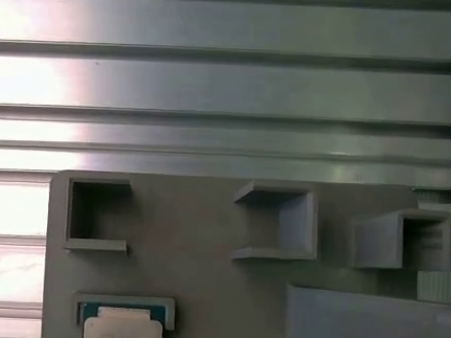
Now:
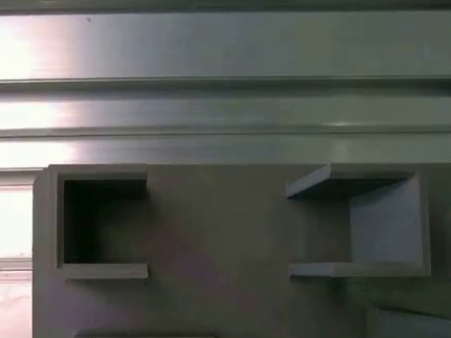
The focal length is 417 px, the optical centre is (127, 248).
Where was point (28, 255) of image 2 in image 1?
[43, 235]
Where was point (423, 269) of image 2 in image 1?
[310, 254]
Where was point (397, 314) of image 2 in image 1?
[303, 288]
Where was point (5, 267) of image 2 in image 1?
[26, 242]
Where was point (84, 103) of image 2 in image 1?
[91, 124]
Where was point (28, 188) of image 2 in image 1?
[46, 185]
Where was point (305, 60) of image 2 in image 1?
[254, 101]
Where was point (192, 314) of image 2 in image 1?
[159, 282]
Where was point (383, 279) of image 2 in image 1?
[300, 265]
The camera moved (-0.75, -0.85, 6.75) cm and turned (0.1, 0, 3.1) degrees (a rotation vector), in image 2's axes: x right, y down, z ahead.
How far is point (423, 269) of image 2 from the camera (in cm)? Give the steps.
In image 1: (310, 254)
Lens distortion: small
Without the rotation = (310, 254) rotated by (-0.1, 0, -3.1) degrees = (310, 245)
Parallax in x = 310 - 423 = -113 px
Pixels from centre = 310 - 127 = 183 px
Depth = (focal length * move right - pixels from centre * move ahead) / parallax = (417 * (-0.75) - 183 * 6.75) / (-113) = (-312.75 - 1235.25) / (-113) = -1548 / (-113) = 13.7 cm
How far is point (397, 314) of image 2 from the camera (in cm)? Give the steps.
In image 1: (303, 288)
Lens distortion: small
Without the rotation = (303, 288) rotated by (-0.1, 0, -3.1) degrees = (305, 279)
Parallax in x = 305 - 397 = -92 px
Pixels from centre = 305 - 127 = 178 px
Depth = (focal length * move right - pixels from centre * move ahead) / parallax = (417 * (-0.75) - 178 * 6.75) / (-92) = (-312.75 - 1201.5) / (-92) = -1514.25 / (-92) = 16.5 cm
